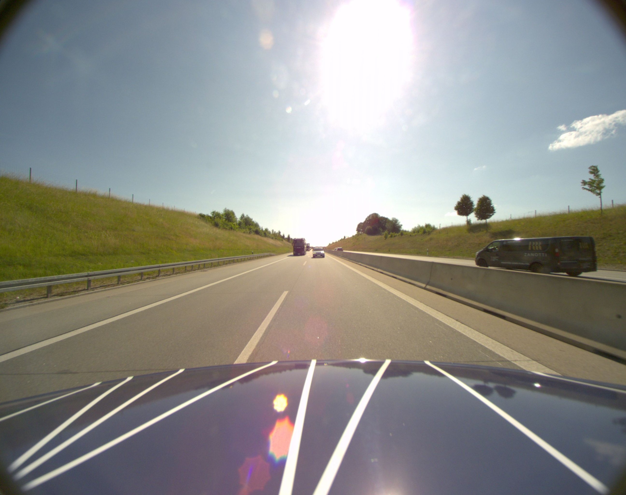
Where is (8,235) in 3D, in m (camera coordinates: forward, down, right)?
(10.40, -0.68, -14.46)

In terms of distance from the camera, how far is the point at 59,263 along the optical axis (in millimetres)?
10386

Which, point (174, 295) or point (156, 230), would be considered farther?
point (156, 230)

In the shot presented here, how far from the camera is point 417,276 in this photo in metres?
8.72

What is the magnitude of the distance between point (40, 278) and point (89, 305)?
4088 mm

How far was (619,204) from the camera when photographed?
2102 cm

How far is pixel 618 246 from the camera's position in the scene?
7841 mm

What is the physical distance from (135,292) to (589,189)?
122 feet

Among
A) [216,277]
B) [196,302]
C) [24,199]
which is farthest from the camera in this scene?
[24,199]

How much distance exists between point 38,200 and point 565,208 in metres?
51.3

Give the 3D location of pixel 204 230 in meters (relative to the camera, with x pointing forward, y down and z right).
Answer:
(35.48, -3.11, -17.68)

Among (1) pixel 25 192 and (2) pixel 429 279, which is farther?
(1) pixel 25 192

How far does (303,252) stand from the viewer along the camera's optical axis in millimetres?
46676

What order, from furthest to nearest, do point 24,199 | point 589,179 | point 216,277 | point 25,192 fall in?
point 589,179 → point 25,192 → point 24,199 → point 216,277

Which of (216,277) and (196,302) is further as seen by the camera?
(216,277)

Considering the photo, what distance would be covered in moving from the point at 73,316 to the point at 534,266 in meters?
18.2

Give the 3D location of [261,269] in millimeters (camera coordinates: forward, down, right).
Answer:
(17485, 1574, -4163)

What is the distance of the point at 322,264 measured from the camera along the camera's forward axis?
20.7 metres

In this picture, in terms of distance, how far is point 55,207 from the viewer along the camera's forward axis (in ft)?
52.8

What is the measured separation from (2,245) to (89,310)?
744 centimetres

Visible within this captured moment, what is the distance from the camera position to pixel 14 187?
1555 centimetres

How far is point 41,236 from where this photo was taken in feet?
38.1

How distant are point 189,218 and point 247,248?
479 inches
